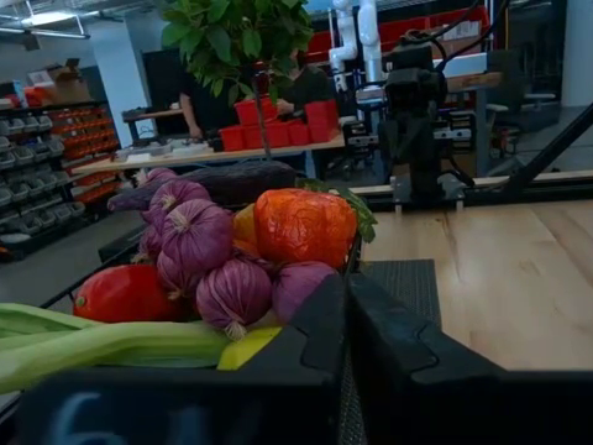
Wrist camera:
1. Not the pixel distance, the real one: how far is the spot at pixel <40, 336> from the spot at pixel <407, 350>?
A) 0.25 metres
B) 0.42 metres
C) 0.70 metres
A) 0.25 metres
2. Please determine whether the spot at pixel <407, 350> is closer to the camera than the spot at pixel <353, 84>.
A) No
B) Yes
B) Yes
3. What's the depth to the spot at pixel <283, 254>?
A) 0.29 metres
B) 0.59 metres
A) 0.29 metres
4. If you stretched a string from the spot at pixel <11, 190> straight to the spot at pixel <283, 254>, how long would it be?
A) 9.48 metres
B) 2.11 metres
C) 4.48 metres
C) 4.48 metres
5. Give me the range from the camera to the spot at pixel <250, 135>.
A) 2.35 metres
B) 3.77 metres
C) 0.91 metres
D) 1.46 metres
A) 2.35 metres
